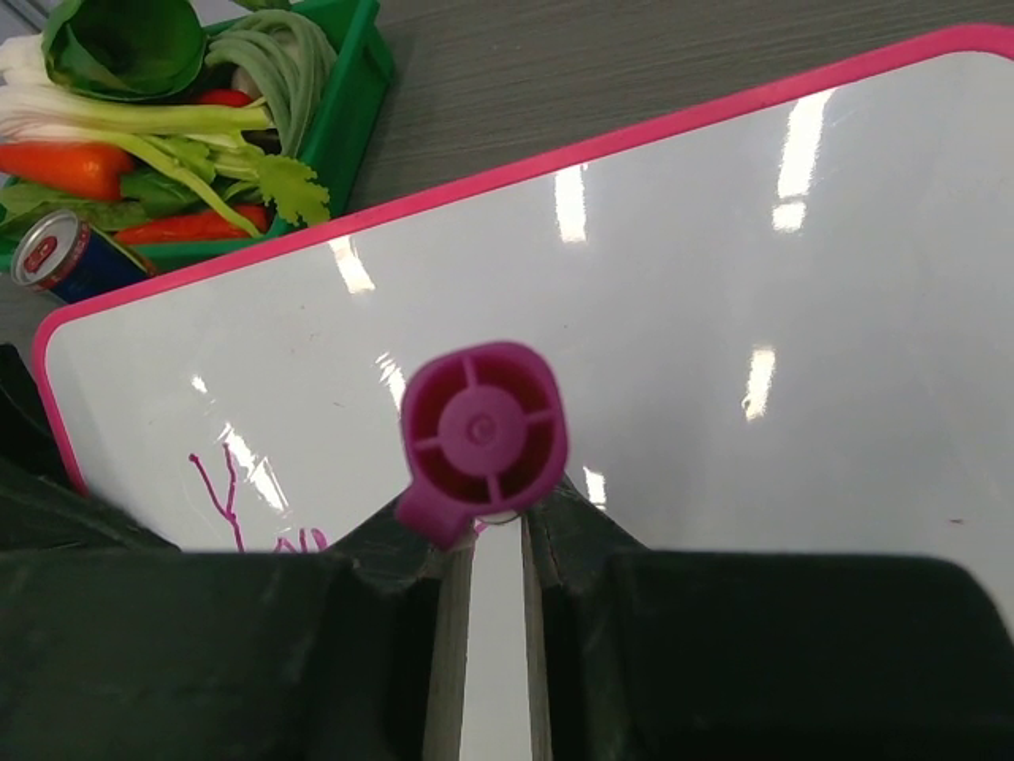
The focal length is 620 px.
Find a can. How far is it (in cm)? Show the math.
Pixel: (65, 257)
Endpoints: (62, 298), (103, 233)
Size in pixels = sqrt((103 - 62)^2 + (298 - 233)^2) = 77 px
Actual size ≈ 4.4 cm
Distance = focal length * actual size / size in pixels = 620 * 4.4 / 77 = 35.4 cm
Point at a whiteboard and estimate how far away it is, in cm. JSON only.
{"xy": [758, 281], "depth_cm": 16.7}
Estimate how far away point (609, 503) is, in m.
0.192
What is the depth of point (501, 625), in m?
0.226
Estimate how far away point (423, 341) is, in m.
0.197
